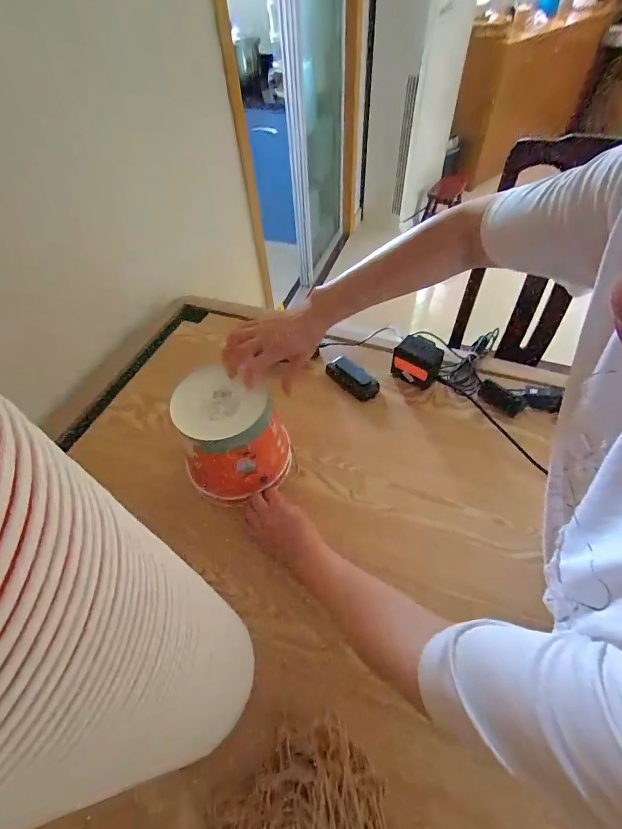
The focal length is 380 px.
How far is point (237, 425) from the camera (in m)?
0.486
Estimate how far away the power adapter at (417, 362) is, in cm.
69.8
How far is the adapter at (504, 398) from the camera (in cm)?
66.8
